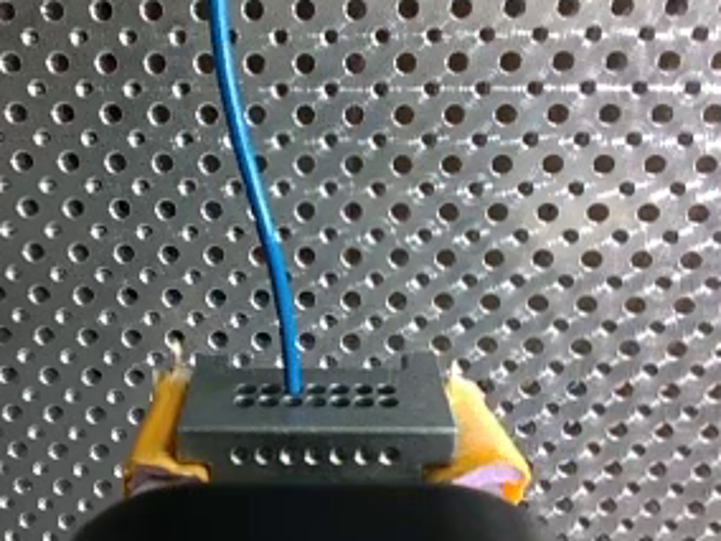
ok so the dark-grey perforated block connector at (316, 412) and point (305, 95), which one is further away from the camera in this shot point (305, 95)
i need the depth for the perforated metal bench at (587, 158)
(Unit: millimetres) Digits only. 317
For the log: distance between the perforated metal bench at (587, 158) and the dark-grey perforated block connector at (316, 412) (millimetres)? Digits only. 237
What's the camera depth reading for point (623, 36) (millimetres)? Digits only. 304
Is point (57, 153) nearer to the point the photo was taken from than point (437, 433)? no
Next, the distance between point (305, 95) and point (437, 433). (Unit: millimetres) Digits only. 223
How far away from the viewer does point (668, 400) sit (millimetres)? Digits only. 349
